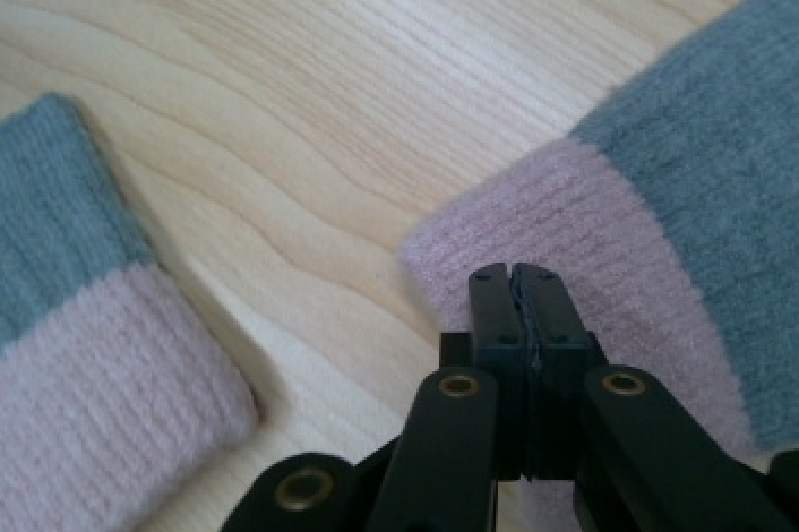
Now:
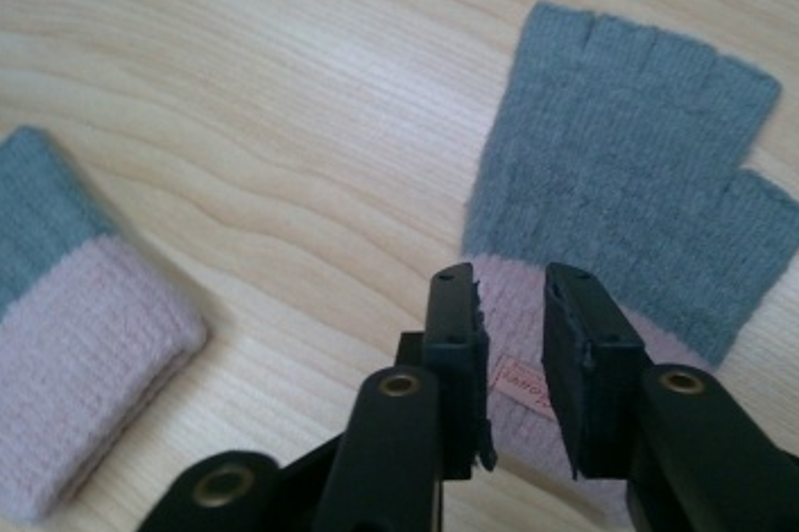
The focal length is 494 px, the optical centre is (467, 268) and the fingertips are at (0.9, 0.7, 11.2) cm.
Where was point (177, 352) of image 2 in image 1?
[218, 448]
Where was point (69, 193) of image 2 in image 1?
[98, 196]
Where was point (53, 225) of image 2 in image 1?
[73, 238]
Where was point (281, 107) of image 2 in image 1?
[386, 111]
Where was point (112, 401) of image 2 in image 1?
[123, 509]
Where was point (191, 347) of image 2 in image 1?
[236, 440]
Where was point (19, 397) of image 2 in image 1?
[4, 478]
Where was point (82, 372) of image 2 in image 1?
[89, 462]
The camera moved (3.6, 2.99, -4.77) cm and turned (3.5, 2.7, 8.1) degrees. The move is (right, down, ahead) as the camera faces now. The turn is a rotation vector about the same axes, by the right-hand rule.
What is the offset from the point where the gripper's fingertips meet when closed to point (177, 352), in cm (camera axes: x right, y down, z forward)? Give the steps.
In image 1: (218, 448)
Lens distortion: small
Corrected for the turn = (218, 448) rotated by (-3.5, -2.7, -8.1) degrees = (213, 525)
Parallax in y = 525 - 352 = 173 px
Pixels from centre = 525 - 268 = 257 px
Depth = (focal length * move down - pixels from centre * move ahead) / parallax = (494 * 2.99 - 257 * (-4.77)) / 173 = (1477.06 - (-1225.89)) / 173 = 2702.95 / 173 = 15.6 cm
Right of the camera = (x - centre x) * depth / focal length = (177 - 467) * 15.6 / 494 = -9.2 cm
Down from the camera = (y - centre y) * depth / focal length = (352 - 268) * 15.6 / 494 = 2.7 cm
From the fingertips = (right, down, depth) - fingertips = (-9.2, 2.7, 15.6) - (0.9, 0.7, 11.2) = (-10.1, 2.0, 4.4) cm
Between the fingers? no
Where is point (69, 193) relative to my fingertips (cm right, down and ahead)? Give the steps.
In image 1: (98, 196)
Lens distortion: small
Corrected for the turn = (98, 196) rotated by (-3.5, -2.7, -8.1) degrees = (57, 280)
Parallax in y = 280 - 193 = 87 px
Pixels from centre = 280 - 268 = 12 px
Depth = (focal length * move down - pixels from centre * move ahead) / parallax = (494 * 2.99 - 12 * (-4.77)) / 87 = (1477.06 - (-57.24)) / 87 = 1534.3 / 87 = 17.6 cm
Right of the camera ≈ -14.4 cm
Down from the camera ≈ -2.7 cm
From the fingertips = (right, down, depth) - fingertips = (-14.4, -2.7, 17.6) - (0.9, 0.7, 11.2) = (-15.3, -3.4, 6.4) cm
Between the fingers? no
